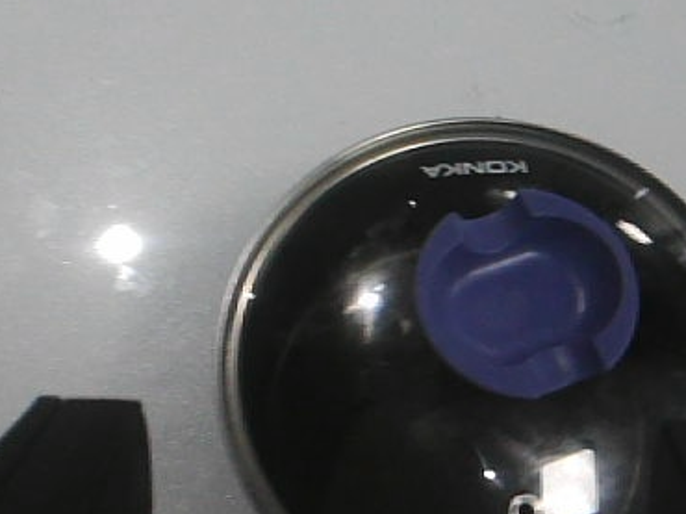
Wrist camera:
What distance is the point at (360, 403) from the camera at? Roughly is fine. 11 inches.
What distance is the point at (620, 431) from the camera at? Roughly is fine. 11 inches.
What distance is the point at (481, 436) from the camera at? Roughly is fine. 10 inches.
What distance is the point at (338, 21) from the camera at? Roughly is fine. 18 inches.
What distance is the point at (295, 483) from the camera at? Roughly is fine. 11 inches.
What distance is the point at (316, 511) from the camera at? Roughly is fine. 10 inches.
